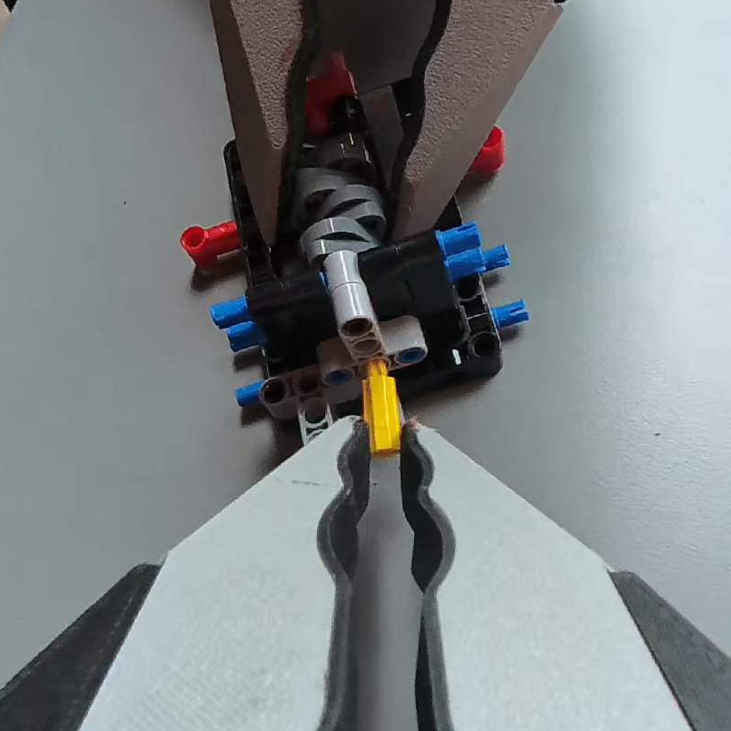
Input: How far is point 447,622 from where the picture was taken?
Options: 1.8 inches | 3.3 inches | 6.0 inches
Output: 3.3 inches
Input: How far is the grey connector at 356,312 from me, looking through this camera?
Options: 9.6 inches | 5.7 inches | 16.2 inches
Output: 5.7 inches
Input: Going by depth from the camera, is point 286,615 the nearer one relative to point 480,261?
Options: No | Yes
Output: Yes
